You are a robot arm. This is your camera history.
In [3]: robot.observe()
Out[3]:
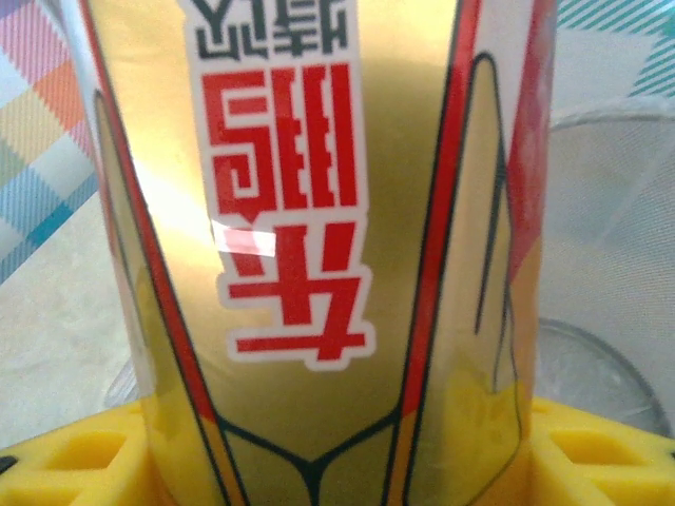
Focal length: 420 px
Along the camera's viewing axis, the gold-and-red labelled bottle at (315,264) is 5.1 cm out.
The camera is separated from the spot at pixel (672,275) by 33.5 cm.
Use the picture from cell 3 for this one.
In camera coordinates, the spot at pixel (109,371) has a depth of 52.0 cm.
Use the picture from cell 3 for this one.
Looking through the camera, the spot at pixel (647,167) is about 29.1 cm away.
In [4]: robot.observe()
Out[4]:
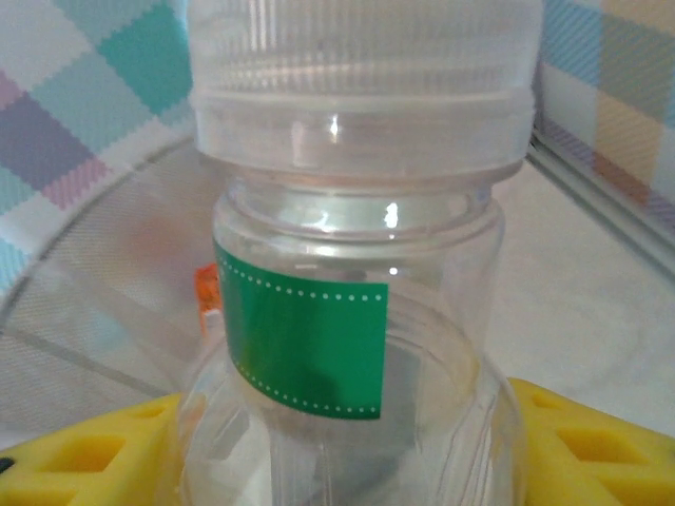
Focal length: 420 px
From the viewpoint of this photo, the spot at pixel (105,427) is 7.1 cm away.
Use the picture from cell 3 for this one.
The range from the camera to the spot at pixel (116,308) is 57.5 cm.
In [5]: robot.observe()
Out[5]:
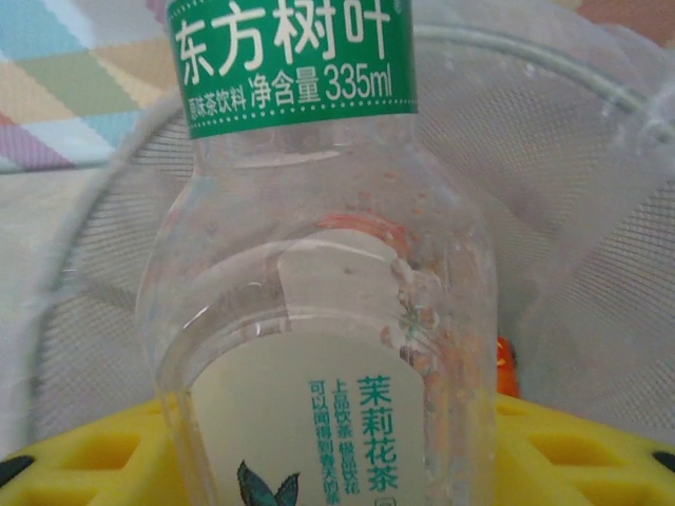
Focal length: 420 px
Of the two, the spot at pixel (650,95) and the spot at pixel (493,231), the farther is the spot at pixel (493,231).
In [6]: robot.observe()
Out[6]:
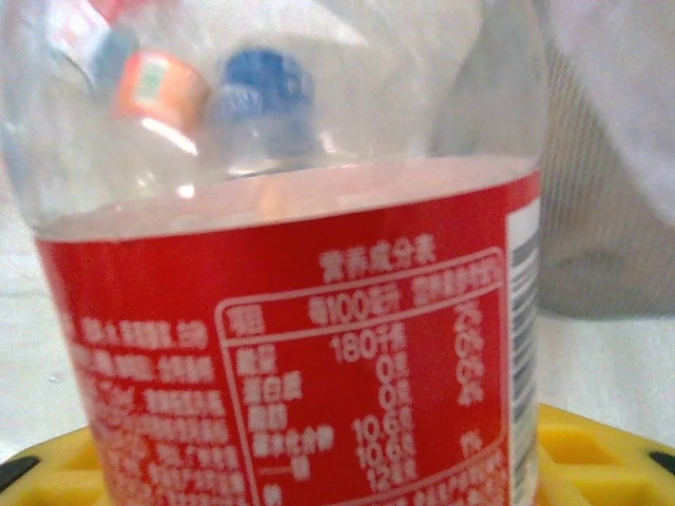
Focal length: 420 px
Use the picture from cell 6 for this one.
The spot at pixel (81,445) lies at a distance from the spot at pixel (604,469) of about 7.9 cm.
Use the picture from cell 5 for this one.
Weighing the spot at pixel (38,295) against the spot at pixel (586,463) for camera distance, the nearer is the spot at pixel (586,463).
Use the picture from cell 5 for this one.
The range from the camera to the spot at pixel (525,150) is 19.5 cm.
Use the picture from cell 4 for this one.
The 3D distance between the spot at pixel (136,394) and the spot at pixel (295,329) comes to 34.8 cm.
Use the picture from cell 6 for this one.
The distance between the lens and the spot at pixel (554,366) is 27.9 cm.
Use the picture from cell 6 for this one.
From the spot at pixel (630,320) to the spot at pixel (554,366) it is 6.9 cm.
